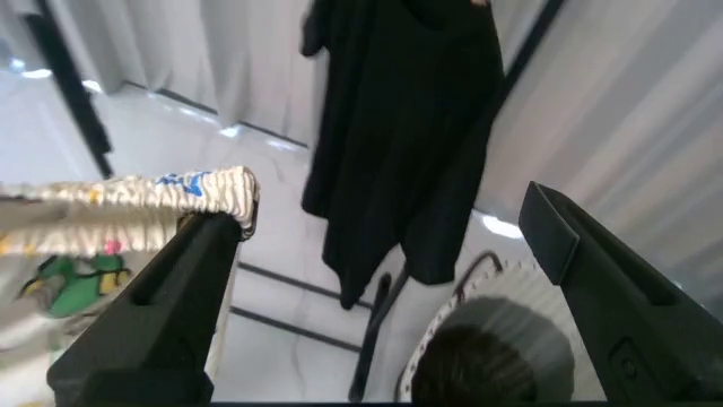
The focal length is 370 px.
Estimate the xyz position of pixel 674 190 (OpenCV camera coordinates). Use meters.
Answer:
(0.971, -0.047, 1.110)

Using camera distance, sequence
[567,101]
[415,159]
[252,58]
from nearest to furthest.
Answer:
[415,159], [567,101], [252,58]

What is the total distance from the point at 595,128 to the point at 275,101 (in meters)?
1.127

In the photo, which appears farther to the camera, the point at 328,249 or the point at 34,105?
the point at 34,105

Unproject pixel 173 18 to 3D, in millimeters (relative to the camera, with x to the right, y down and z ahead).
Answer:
(-681, -685, 1322)

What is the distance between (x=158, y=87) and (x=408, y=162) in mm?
1527

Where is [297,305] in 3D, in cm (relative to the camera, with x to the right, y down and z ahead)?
(-19.0, 30.8, 112.4)

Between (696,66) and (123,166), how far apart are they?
1.751 meters

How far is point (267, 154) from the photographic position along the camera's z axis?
1.493 meters

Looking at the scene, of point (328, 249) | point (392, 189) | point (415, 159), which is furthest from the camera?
point (328, 249)

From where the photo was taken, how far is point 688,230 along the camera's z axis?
1.229m

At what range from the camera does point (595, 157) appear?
1137mm

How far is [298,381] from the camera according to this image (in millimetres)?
992

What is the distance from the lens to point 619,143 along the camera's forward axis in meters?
1.074

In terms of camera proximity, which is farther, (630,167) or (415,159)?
(630,167)

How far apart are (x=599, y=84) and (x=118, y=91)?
1792 millimetres

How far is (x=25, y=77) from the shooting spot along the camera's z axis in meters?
1.492

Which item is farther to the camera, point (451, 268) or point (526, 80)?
point (526, 80)

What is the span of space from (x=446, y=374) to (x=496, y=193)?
690mm

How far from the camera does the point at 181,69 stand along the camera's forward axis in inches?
58.85

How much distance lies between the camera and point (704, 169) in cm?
104.0

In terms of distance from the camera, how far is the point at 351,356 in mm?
1057

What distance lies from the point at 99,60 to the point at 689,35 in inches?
75.20
